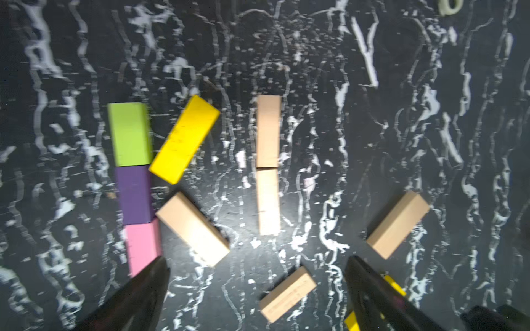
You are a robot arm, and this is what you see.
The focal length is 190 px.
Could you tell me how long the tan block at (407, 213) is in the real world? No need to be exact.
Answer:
4 in
